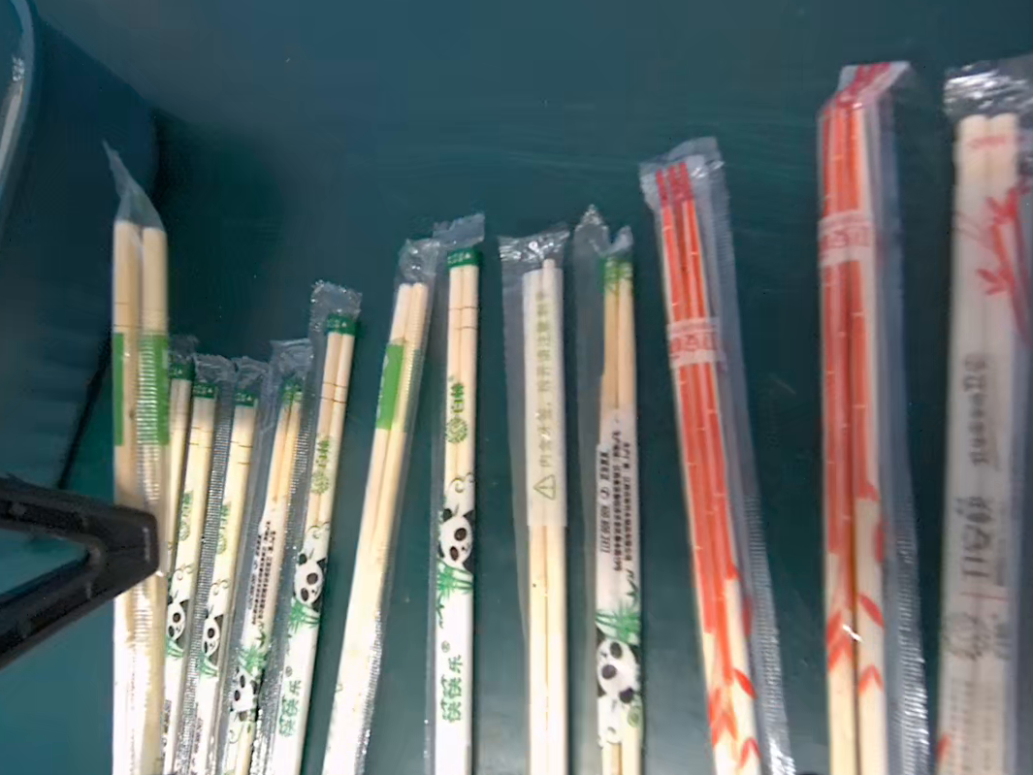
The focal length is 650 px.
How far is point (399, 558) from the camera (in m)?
0.23
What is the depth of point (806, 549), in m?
0.17
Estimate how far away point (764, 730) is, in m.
0.17
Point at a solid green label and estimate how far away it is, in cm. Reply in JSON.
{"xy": [396, 351], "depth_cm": 22.8}
